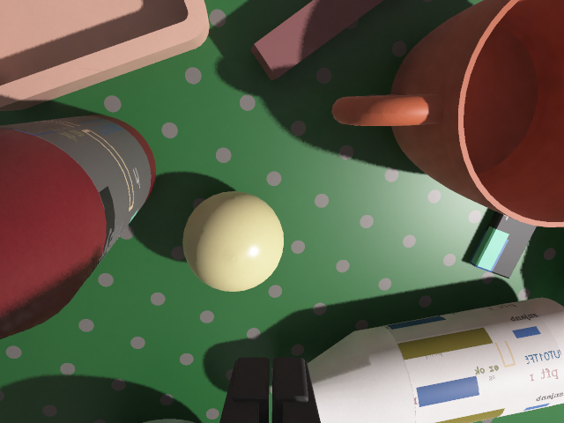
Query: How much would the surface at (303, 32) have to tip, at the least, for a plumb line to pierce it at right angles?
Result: around 0°
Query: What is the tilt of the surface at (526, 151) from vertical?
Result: around 9°
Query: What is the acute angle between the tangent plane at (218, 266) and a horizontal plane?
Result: around 21°
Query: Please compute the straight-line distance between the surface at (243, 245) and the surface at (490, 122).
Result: around 5.2 inches
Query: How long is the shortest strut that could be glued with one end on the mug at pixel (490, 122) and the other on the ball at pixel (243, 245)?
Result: around 1.8 inches
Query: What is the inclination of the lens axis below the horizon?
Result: around 73°
